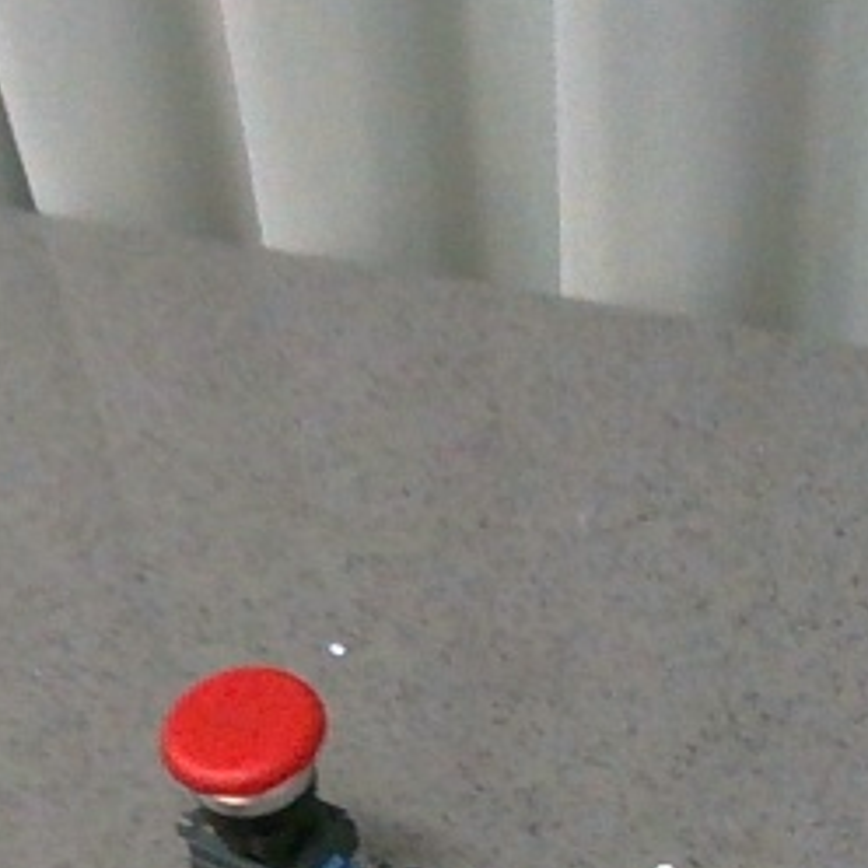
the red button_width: 1.4 inches.
